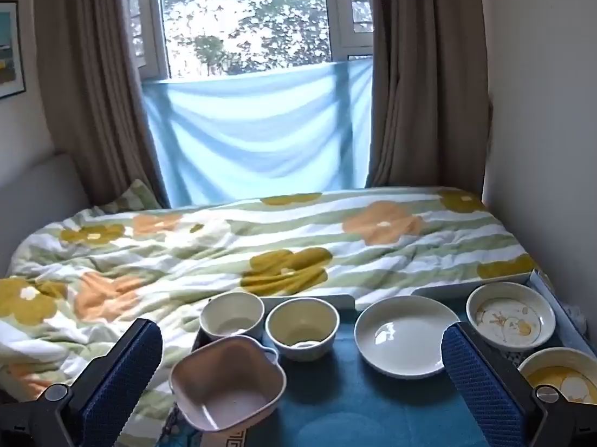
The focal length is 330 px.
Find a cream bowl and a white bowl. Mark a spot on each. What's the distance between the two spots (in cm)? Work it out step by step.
Cream bowl: at (303, 328), depth ~ 53.0 cm
White bowl: at (231, 315), depth ~ 56.5 cm
Gap in the image plane ~ 12.8 cm
Depth gap = 56.5 - 53.0 = 3.5 cm
Total distance = sqrt(gap in the image plane**2 + depth gap**2) = sqrt(12.8**2 + 3.5**2) = 13.3 cm
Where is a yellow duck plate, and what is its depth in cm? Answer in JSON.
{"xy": [566, 379], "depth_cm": 34.8}
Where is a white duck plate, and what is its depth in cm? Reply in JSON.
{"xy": [510, 322], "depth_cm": 48.9}
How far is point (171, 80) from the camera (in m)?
1.478
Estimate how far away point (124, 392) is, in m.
0.079
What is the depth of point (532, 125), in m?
0.966
